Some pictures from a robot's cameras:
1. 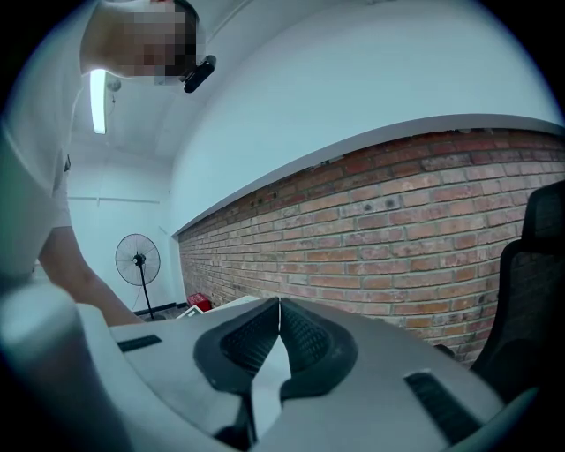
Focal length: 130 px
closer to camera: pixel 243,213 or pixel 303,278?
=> Closer: pixel 303,278
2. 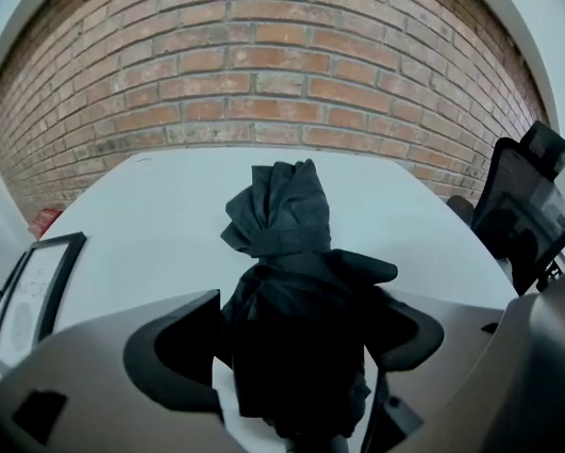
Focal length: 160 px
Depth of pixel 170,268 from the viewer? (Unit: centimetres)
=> It's roughly 13.7 centimetres from the lens.
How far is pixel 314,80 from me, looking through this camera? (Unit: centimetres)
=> It's 27.4 centimetres away.
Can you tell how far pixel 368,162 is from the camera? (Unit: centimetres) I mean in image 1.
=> Estimated at 44.4 centimetres.
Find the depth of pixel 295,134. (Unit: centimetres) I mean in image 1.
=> Close to 48.1 centimetres.
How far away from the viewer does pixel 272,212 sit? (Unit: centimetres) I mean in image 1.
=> It's 73.6 centimetres away.
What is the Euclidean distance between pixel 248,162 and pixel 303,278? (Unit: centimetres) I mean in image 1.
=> About 65.3 centimetres, straight-line.
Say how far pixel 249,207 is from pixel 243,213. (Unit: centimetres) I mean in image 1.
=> They're about 7.1 centimetres apart.
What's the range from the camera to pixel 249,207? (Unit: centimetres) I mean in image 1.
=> Roughly 85.4 centimetres from the viewpoint.
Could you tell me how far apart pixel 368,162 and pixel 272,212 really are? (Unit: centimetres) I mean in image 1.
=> Roughly 52.1 centimetres in a straight line.
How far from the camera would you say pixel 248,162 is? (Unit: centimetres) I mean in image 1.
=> It's about 65.5 centimetres away.
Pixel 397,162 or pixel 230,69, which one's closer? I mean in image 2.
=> The nearer one is pixel 230,69.
